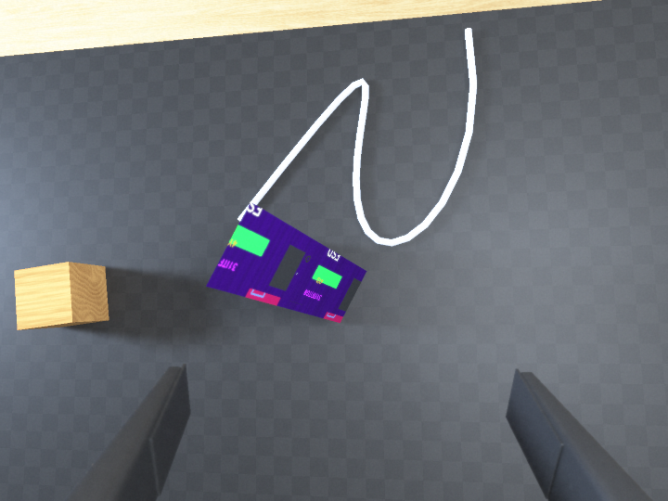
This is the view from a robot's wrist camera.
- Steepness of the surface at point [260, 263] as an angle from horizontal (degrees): 73
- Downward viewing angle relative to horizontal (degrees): 80
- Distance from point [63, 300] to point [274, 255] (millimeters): 190
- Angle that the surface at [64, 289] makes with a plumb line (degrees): 90
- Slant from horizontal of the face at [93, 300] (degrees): 90
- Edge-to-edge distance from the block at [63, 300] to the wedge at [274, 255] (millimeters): 146
